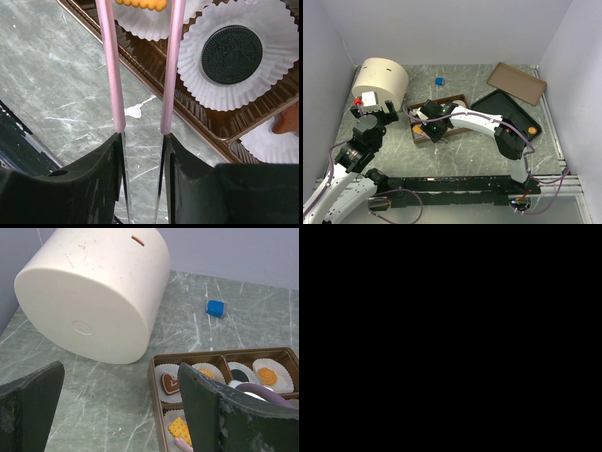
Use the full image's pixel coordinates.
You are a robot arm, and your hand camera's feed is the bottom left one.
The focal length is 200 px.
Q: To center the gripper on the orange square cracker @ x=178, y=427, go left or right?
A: The answer is right.
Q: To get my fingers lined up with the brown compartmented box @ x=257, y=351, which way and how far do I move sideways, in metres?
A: Just about 0.290 metres to the right.
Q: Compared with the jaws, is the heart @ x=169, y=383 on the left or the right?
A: right
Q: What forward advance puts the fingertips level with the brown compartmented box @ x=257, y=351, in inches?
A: 7.2 inches from the fingertips.
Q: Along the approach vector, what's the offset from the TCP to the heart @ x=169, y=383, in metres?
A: Still 0.118 metres.
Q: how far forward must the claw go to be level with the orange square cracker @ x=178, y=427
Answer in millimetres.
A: It's 30 millimetres.
